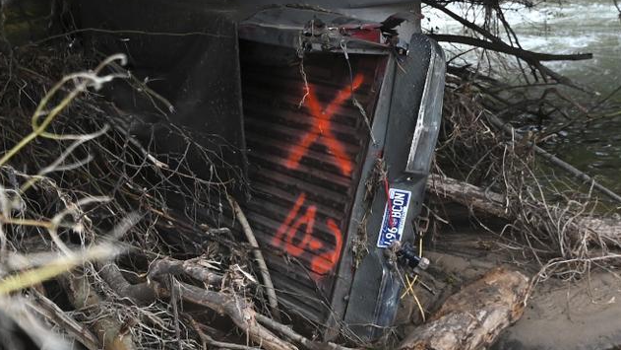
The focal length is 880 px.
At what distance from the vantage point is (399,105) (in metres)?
4.65

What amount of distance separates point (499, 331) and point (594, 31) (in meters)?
9.30

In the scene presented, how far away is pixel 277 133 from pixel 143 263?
106cm

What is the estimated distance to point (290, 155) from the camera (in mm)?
5086

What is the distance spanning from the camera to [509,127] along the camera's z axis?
6255 millimetres

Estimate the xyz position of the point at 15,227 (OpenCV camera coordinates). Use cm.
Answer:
(-157, 27, 490)

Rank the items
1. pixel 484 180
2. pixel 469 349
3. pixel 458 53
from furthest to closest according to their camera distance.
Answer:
pixel 458 53
pixel 484 180
pixel 469 349

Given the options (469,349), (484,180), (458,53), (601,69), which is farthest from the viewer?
(601,69)

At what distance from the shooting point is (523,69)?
8105 millimetres

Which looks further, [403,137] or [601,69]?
[601,69]

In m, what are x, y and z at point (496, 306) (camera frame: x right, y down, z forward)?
(1.03, 0.73, 4.86)

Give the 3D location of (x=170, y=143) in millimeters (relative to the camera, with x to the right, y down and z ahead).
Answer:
(-807, -186, 5224)

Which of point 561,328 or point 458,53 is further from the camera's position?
point 458,53

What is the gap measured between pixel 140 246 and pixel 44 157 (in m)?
0.87

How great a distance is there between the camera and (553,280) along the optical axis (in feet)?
18.0

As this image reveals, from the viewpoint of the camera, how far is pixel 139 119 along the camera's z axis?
17.3ft

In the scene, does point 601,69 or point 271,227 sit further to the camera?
point 601,69

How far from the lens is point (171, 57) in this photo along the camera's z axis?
5.36 meters

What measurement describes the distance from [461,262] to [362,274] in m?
1.29

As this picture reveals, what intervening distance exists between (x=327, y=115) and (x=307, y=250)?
749mm

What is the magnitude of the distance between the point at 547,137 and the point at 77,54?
12.3 feet

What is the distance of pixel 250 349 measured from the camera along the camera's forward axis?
4.31 m

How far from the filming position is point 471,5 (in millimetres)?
7690
